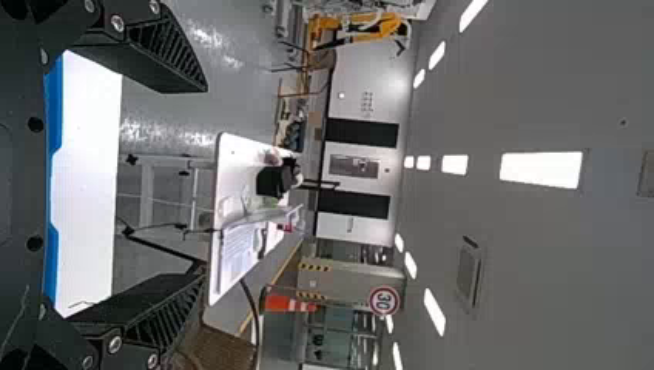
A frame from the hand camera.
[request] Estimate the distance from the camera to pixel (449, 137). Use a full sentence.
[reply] In this image, the depth of pixel (449, 137) is roughly 5.49 metres.
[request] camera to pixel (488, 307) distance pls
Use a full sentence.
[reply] In this image, the depth of pixel (488, 307) is roughly 3.47 metres.
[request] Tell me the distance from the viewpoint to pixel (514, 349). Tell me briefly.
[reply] The distance between the lens and pixel (514, 349) is 2.91 metres.
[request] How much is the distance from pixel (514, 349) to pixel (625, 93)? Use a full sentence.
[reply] The segment joining pixel (514, 349) and pixel (625, 93) has a length of 2.21 metres.
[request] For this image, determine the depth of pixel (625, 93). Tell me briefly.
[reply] The picture puts pixel (625, 93) at a depth of 2.01 metres.
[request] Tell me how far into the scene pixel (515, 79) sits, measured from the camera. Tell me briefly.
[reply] The range from the camera to pixel (515, 79) is 3.43 metres.
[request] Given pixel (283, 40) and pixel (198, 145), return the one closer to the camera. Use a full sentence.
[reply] Comparing how far pixel (283, 40) and pixel (198, 145) are from the camera, the nearer is pixel (198, 145).
